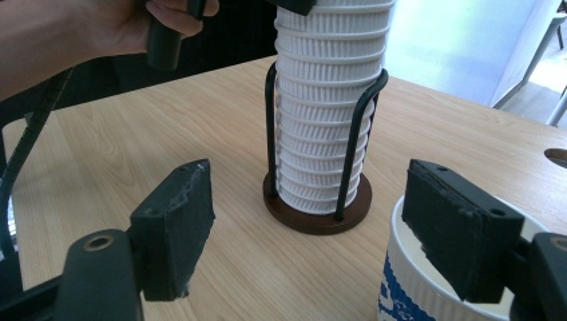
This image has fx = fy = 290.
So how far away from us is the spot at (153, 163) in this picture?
Roughly 34.0 centimetres.
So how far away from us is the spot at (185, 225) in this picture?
Roughly 7.4 centimetres.
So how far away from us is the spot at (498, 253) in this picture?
Roughly 6.6 centimetres.
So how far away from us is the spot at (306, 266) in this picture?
Roughly 22.9 centimetres.
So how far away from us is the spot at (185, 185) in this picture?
Roughly 7.9 centimetres.
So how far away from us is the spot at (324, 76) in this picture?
Roughly 18.4 centimetres.
